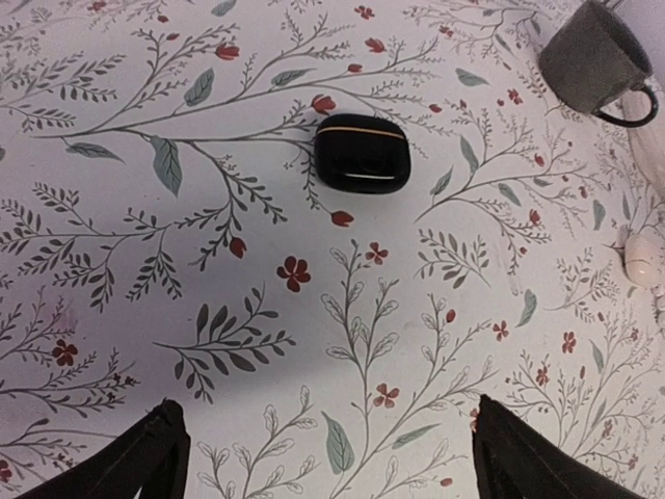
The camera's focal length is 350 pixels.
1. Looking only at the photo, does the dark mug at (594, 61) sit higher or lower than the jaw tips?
higher
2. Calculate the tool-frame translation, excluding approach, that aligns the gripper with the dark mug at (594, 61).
22.6 cm right and 13.5 cm up
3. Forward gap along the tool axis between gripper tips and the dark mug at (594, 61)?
roughly 20.2 cm
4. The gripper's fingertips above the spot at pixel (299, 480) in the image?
yes
